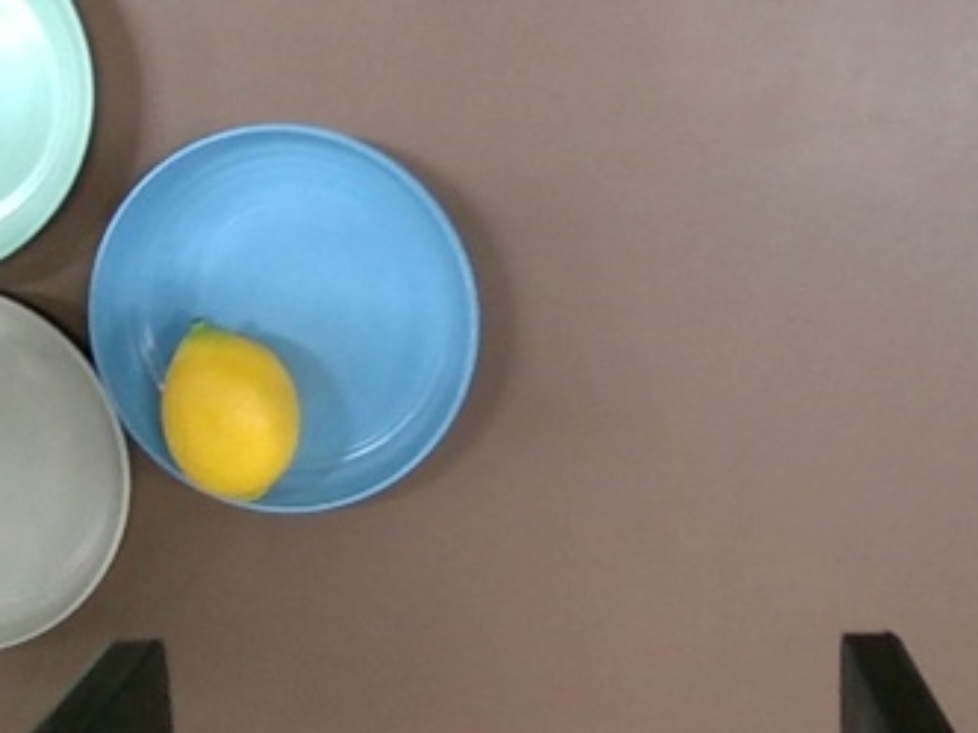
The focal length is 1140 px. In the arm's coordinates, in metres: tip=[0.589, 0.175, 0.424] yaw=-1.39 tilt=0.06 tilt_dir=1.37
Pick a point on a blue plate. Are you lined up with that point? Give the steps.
Blue plate: pixel (334, 248)
Going straight down, the gripper lands at: (605, 276)
Offset right in the picture ≈ -0.137 m
Offset up in the picture ≈ 0.017 m
Picture right, in the arm's axes = (cos(yaw), sin(yaw)) = (cos(-1.39), sin(-1.39)) = (0.180, -0.984)
Picture up, in the arm's axes = (-sin(yaw), cos(yaw)) = (0.984, 0.180)
Move = offset right · picture right + offset up · picture up = -0.137 · (0.180, -0.984) + 0.017 · (0.984, 0.180) = (-0.008, 0.138) m
Target = tip + move = (0.589, 0.175) + (-0.008, 0.138) = (0.581, 0.313) m
Length of the move = √((-0.008)² + 0.138²) = 0.138 m
Lined up (within 0.02 m)? 0.138 ≥ 0.02, so no
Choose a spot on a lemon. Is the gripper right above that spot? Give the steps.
Lemon: pixel (231, 407)
Going straight down, the gripper lands at: (605, 276)
Offset right in the picture ≈ -0.174 m
Offset up in the picture ≈ -0.052 m
Picture right, in the arm's axes = (cos(yaw), sin(yaw)) = (cos(-1.39), sin(-1.39)) = (0.180, -0.984)
Picture up, in the arm's axes = (-sin(yaw), cos(yaw)) = (0.984, 0.180)
Move = offset right · picture right + offset up · picture up = -0.174 · (0.180, -0.984) + (-0.052) · (0.984, 0.180) = (-0.082, 0.162) m
Target = tip + move = (0.589, 0.175) + (-0.082, 0.162) = (0.507, 0.337) m
Length of the move = √((-0.082)² + 0.162²) = 0.182 m
Lined up (within 0.02 m)? 0.182 ≥ 0.02, so no
